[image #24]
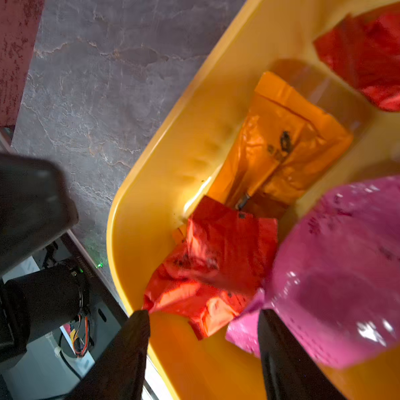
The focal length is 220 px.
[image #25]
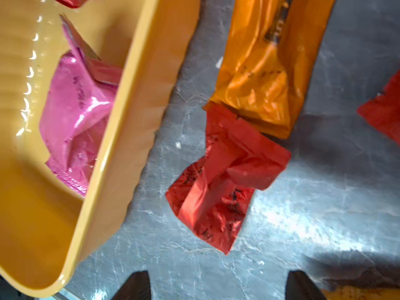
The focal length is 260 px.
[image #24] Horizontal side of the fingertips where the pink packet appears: right
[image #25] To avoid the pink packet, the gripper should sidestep right.
